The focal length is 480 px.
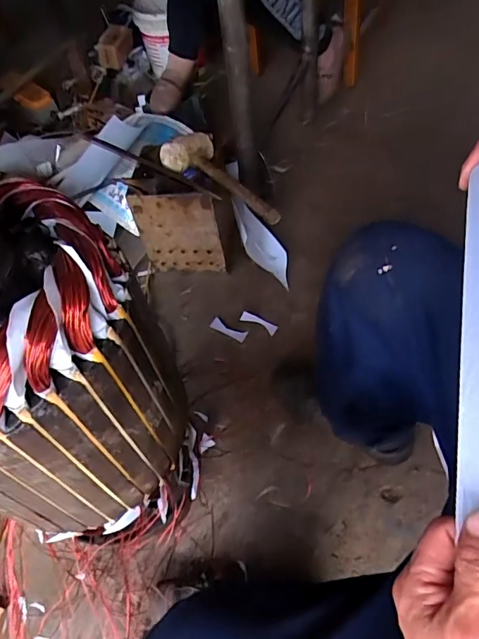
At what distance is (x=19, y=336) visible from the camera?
0.309 meters

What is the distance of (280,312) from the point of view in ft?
3.496

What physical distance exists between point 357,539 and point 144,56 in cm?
177.1

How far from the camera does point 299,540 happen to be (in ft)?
2.626

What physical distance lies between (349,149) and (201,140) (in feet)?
1.626

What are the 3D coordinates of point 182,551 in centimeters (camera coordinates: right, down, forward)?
(-9.5, 38.5, 79.9)

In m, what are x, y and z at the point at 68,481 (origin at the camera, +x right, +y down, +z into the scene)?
(-0.142, 0.134, 0.399)

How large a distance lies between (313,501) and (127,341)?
1.856ft

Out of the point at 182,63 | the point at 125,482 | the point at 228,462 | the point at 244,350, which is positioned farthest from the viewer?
the point at 182,63

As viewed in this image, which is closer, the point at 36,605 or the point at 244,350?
the point at 36,605

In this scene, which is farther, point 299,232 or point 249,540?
point 299,232

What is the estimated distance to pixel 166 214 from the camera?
1.030 meters

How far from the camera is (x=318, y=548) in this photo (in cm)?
79.2

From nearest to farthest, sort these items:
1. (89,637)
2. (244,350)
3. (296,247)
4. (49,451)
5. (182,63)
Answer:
(49,451) < (89,637) < (244,350) < (296,247) < (182,63)

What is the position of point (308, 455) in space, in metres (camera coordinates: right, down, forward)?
(0.125, 0.248, 0.877)

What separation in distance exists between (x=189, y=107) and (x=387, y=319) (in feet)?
3.838

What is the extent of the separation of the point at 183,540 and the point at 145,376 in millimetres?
501

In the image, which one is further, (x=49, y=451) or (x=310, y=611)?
(x=49, y=451)

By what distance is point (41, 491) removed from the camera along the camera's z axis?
0.394 meters

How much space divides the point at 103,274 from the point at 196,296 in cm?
76.1

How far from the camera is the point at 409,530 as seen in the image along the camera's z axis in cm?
79.7

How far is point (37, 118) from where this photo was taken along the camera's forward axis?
1752 mm

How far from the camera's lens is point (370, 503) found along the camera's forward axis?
0.808 metres
